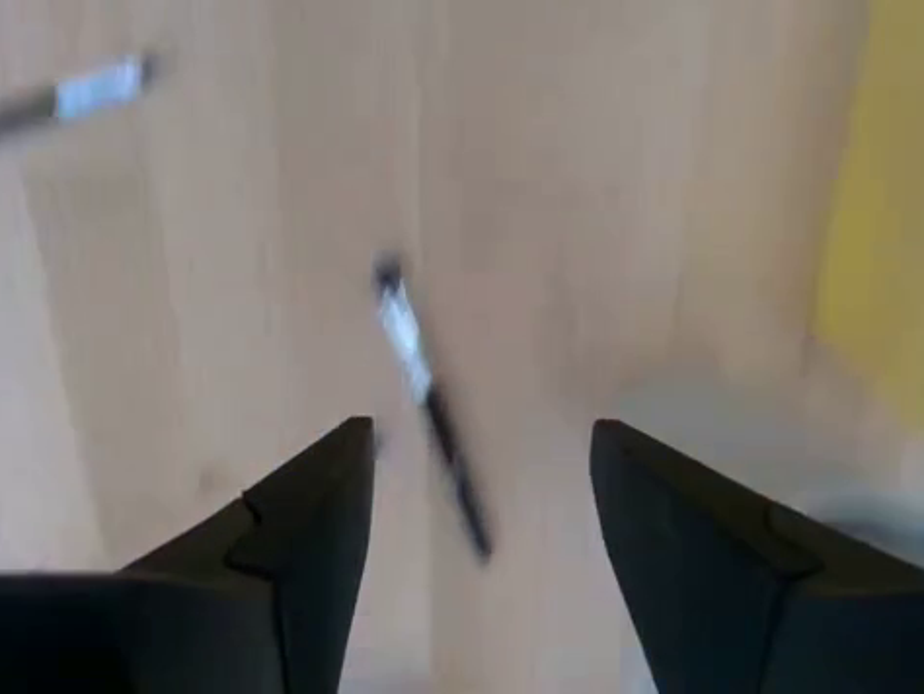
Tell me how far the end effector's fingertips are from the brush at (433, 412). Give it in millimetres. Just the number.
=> 136
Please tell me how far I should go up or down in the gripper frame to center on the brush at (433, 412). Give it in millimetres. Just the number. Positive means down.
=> 57
